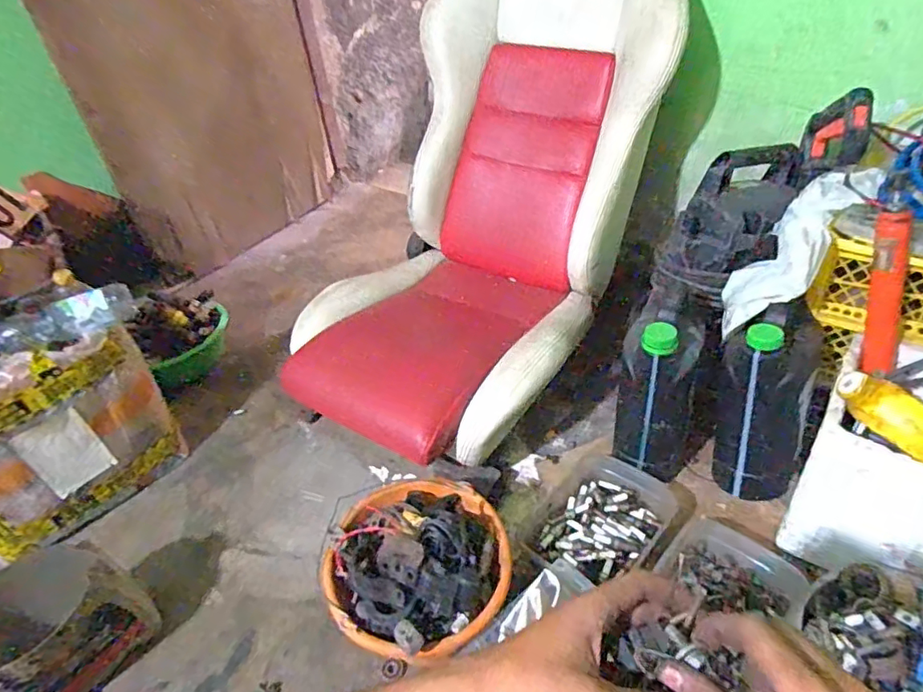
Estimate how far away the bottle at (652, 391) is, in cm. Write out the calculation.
Endpoints: (664, 321), (647, 473)
Physical size ≈ 24.7 cm
Apparent size = √((664 − 647)² + (473 − 321)²) = 153 px
Focal length ≈ 560 px
Depth = focal length × physical size ÷ apparent size = 560 × 24.7 ÷ 153 = 90.4 cm
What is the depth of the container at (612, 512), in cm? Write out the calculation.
Endpoints: (559, 484), (668, 539)
Physical size ≈ 20.3 cm
Apparent size = √((668 − 559)² + (539 − 484)²) = 122 px
Depth = focal length × physical size ÷ apparent size = 560 × 20.3 ÷ 122 = 93.2 cm
